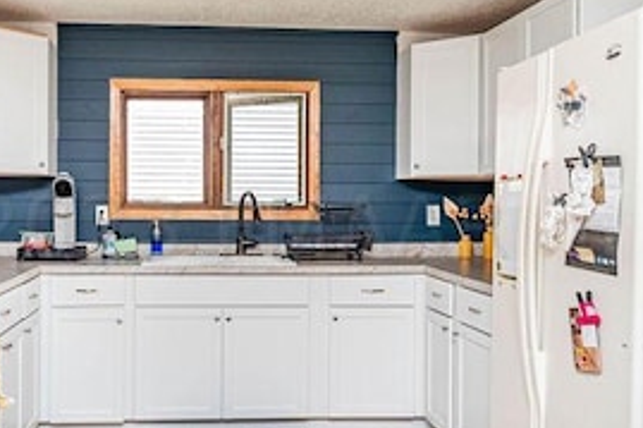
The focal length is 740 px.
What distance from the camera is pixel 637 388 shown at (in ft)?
6.70

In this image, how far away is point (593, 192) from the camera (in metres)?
2.19

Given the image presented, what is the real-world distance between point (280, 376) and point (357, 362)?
393 millimetres

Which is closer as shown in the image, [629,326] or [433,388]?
[629,326]

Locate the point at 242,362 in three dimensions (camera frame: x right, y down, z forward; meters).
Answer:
(-0.41, 0.74, 3.63)

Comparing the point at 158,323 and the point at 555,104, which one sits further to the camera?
the point at 158,323

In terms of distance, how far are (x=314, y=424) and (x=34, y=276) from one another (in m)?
1.58

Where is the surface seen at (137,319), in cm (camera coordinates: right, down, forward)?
(-91, 52, 352)

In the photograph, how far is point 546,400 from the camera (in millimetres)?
2476

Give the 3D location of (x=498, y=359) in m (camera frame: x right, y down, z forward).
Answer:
(0.62, 0.53, 2.82)

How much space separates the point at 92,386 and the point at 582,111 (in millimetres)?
2489

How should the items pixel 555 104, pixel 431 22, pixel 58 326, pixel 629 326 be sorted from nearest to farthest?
1. pixel 629 326
2. pixel 555 104
3. pixel 58 326
4. pixel 431 22

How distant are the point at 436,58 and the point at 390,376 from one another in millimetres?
1704

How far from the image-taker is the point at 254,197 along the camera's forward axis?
4217mm

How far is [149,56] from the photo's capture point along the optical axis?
412 centimetres

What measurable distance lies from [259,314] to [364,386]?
649 millimetres

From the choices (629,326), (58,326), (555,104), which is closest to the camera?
(629,326)

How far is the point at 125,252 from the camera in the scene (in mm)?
3884

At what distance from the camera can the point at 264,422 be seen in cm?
370

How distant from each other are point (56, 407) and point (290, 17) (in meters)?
2.38

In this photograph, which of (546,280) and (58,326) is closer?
(546,280)

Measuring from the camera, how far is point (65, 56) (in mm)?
4024

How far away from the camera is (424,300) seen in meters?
3.83
